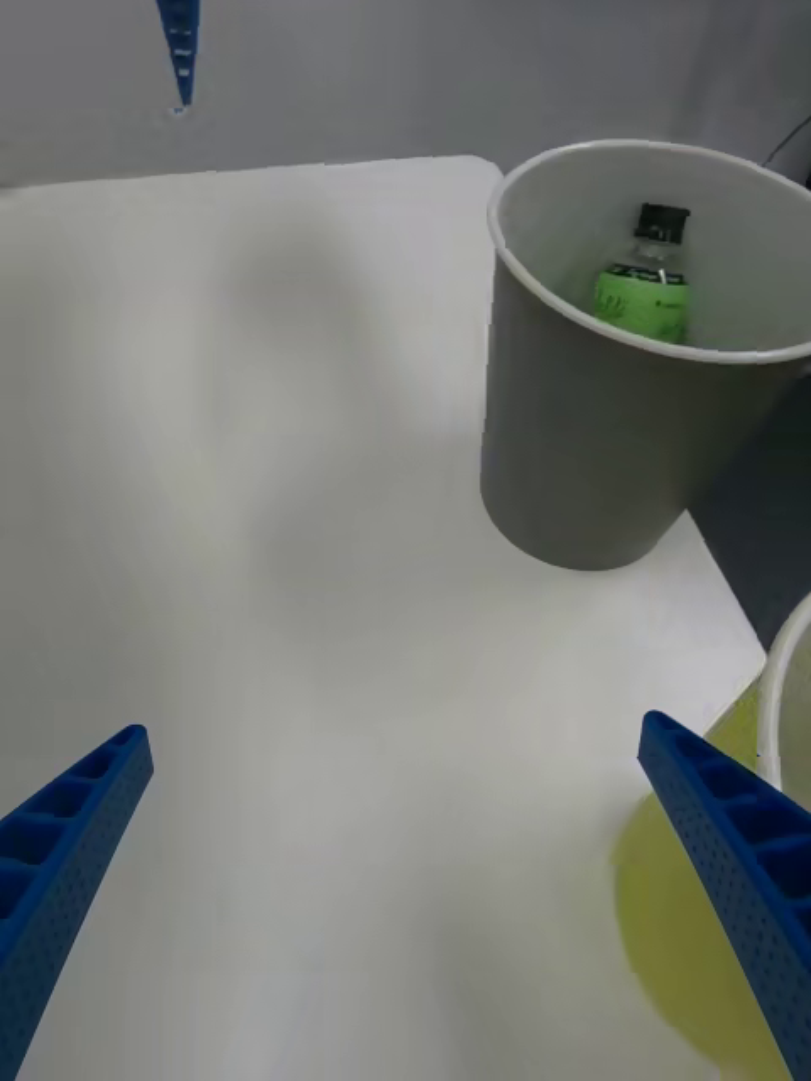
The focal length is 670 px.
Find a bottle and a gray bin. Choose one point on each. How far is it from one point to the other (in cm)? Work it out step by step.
Bottle: pixel (642, 294), depth: about 42.9 cm
Gray bin: pixel (573, 456), depth: about 40.3 cm
Offset across the image: about 12.1 cm
Depth offset = 42.9 - 40.3 = 2.6 cm
Straight-line distance = sqrt(offset across the image^2 + depth offset^2) = sqrt(12.1^2 + 2.6^2) = 12.4 cm
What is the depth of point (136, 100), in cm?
144.5
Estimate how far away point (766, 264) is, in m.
0.420
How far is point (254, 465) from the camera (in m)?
0.556
